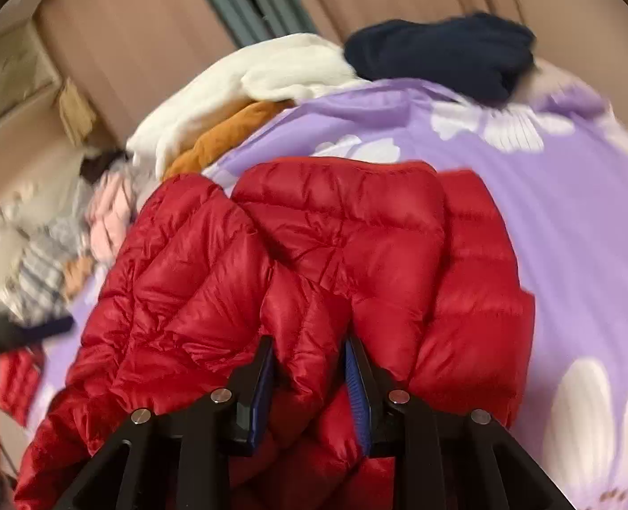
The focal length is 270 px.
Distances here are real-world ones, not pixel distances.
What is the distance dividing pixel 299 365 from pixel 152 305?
0.085 m

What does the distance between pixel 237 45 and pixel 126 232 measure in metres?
0.965

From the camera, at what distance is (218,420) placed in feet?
0.205

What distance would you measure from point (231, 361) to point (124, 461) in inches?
2.81

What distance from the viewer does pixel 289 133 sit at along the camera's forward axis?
433 mm

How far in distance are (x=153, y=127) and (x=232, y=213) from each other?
56.8cm

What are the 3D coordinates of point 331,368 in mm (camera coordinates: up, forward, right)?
(-46, 105, 7)

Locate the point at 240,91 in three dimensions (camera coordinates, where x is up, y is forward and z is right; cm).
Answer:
(33.1, 47.0, -14.7)

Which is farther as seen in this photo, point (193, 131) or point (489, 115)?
point (193, 131)

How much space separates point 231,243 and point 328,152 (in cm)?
33.5

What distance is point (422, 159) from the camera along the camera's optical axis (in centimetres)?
29.8

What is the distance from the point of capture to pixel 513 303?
10.2cm

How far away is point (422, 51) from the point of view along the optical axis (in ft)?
0.991

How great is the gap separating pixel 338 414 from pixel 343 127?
0.412 metres

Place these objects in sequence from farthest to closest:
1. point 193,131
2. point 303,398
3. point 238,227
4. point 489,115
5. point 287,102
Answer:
point 193,131 > point 287,102 > point 489,115 > point 238,227 > point 303,398

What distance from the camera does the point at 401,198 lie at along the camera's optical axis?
5.11 inches

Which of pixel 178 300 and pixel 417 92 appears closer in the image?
pixel 178 300

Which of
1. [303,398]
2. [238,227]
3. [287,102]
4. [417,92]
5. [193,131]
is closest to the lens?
[303,398]

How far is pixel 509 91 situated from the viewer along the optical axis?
0.834 ft

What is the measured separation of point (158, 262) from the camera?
0.136 metres

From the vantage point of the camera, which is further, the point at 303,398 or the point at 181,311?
the point at 181,311

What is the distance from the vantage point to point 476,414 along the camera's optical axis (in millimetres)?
61

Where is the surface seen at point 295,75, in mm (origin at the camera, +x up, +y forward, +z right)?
(340, 438, -34)
